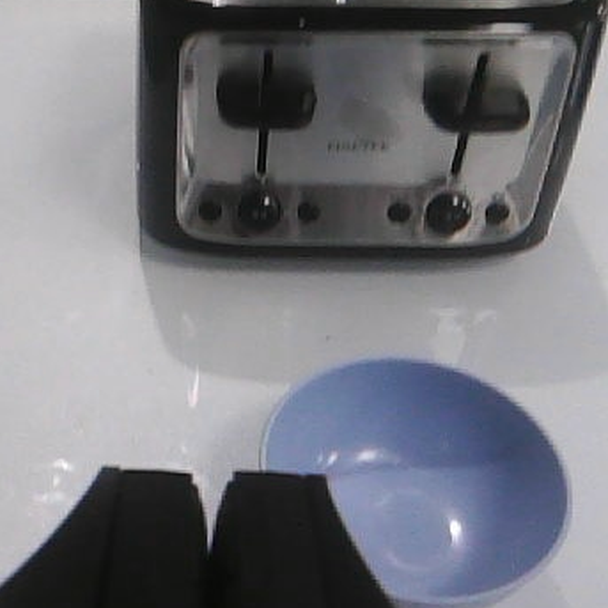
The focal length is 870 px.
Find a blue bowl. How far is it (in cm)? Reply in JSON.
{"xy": [447, 483], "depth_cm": 43.9}
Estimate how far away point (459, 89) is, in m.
0.481
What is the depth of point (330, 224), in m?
0.539
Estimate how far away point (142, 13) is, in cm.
47.6
